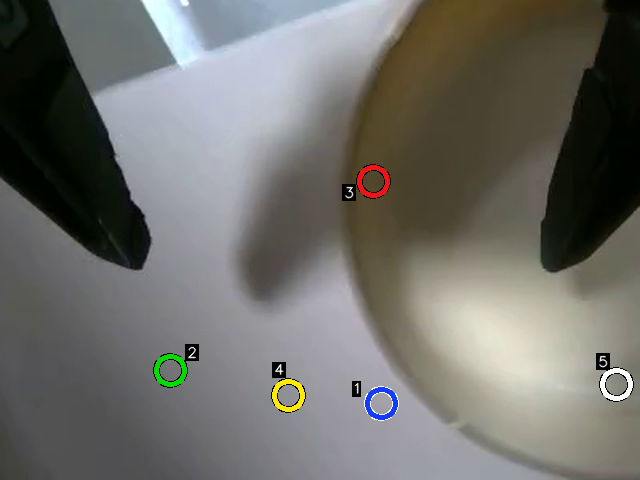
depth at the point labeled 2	0.167 metres.
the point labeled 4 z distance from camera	0.163 metres.
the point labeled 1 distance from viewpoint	0.159 metres.
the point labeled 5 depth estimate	0.144 metres.
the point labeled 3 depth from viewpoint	0.151 metres.
